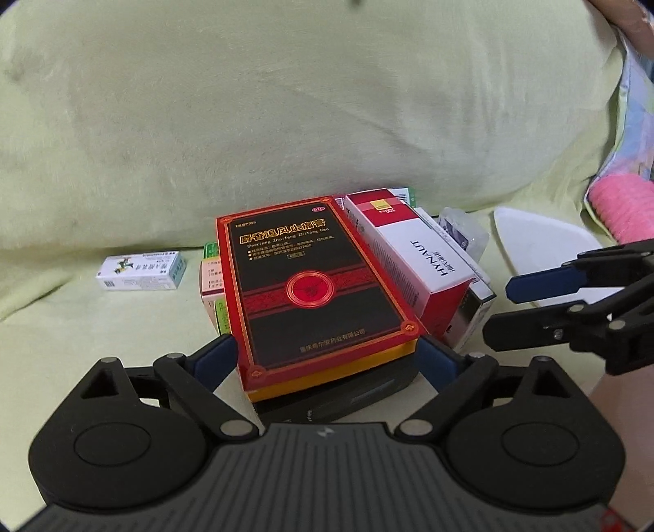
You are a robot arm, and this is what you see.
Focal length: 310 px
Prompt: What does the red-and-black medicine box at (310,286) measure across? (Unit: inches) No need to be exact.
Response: 4 in.

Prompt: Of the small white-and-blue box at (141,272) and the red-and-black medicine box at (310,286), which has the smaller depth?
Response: The red-and-black medicine box.

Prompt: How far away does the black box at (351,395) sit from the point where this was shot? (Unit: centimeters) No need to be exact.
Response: 19 cm.

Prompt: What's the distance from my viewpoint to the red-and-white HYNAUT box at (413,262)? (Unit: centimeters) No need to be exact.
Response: 21 cm.

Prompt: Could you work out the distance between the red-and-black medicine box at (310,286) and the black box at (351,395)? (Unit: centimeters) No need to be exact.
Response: 8 cm.

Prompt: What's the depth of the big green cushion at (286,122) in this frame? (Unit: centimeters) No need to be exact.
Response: 26 cm.

